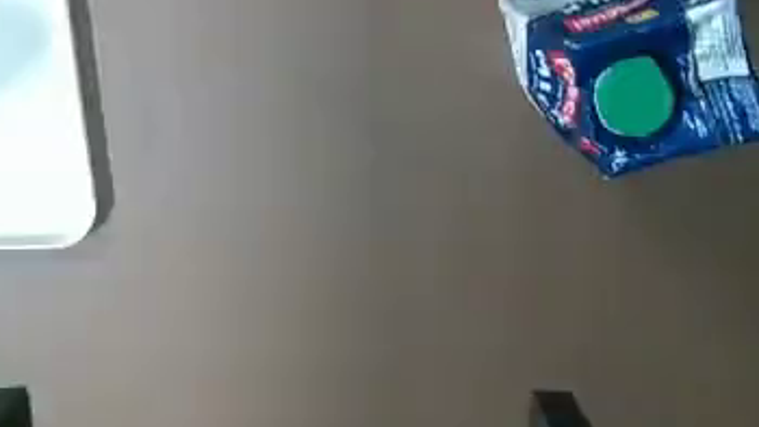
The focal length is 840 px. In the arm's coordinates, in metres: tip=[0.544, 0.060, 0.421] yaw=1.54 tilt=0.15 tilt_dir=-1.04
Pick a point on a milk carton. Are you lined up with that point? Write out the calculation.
Milk carton: at (638, 96)
Going straight down, the gripper lands at: (399, 66)
Error right in the image ≈ 0.113 m
Error up in the image ≈ 0.016 m, ignoring height (the point only appears below the landing spot because of the viewpoint)
Image right, in the arm's axes = (cos(yaw), sin(yaw)) = (cos(1.54), sin(1.54)) = (0.031, 1.000)
Image up, in the arm's axes = (-sin(yaw), cos(yaw)) = (-1.000, 0.031)
Move = error right × image right + error up × image up = 0.113 × (0.031, 1.000) + 0.016 × (-1.000, 0.031) = (-0.012, 0.113) m
Goal = tip + move = (0.544, 0.060) + (-0.012, 0.113) = (0.532, 0.173) m
Distance to move = √((-0.012)² + 0.113²) = 0.114 m
Lined up (within 0.02 m)? 0.114 ≥ 0.02, so no
